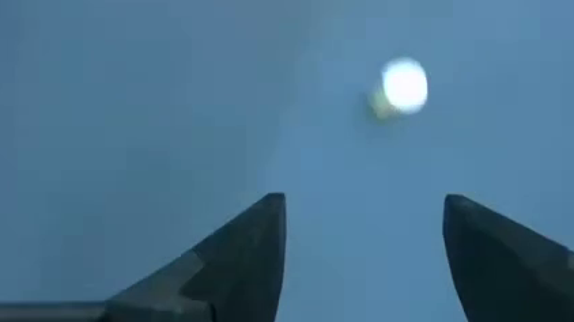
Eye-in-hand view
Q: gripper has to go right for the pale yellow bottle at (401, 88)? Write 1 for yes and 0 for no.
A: 1
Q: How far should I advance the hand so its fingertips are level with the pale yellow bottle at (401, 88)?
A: Around 16.1 cm
